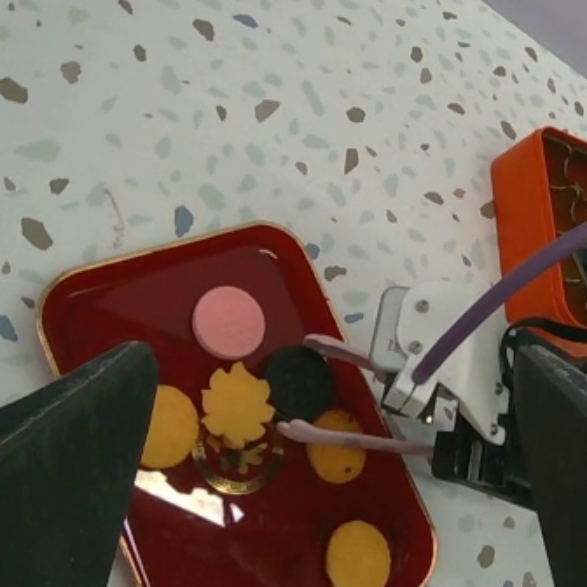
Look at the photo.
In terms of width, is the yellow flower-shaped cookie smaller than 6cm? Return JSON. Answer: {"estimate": true}
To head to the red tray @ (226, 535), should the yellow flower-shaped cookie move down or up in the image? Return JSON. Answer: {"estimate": "down"}
